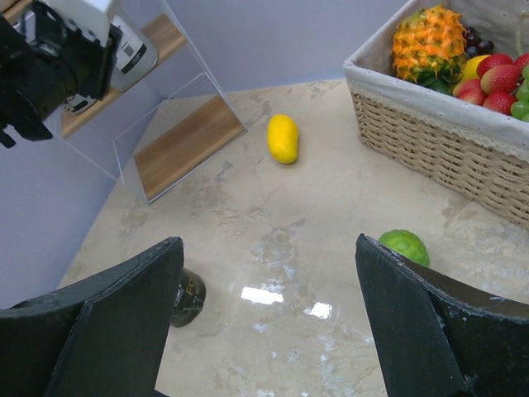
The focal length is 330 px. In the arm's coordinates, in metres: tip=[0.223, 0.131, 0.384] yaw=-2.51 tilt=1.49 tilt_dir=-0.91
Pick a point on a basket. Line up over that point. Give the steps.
Basket: at (467, 146)
Going straight down, the gripper lands at: (380, 363)
Error right in the image ≈ 0.167 m
Error up in the image ≈ 0.223 m
Image right, in the arm's axes = (cos(yaw), sin(yaw)) = (cos(-2.51), sin(-2.51)) = (-0.807, -0.590)
Image up, in the arm's axes = (-sin(yaw), cos(yaw)) = (0.590, -0.807)
Move = error right × image right + error up × image up = 0.167 × (-0.807, -0.590) + 0.223 × (0.590, -0.807) = (-0.003, -0.278) m
Goal = tip + move = (0.223, 0.131) + (-0.003, -0.278) = (0.220, -0.147) m
Length of the move = √((-0.003)² + (-0.278)²) = 0.278 m
Lined up to begin with (within 0.02 m)? 0.278 ≥ 0.02, so no
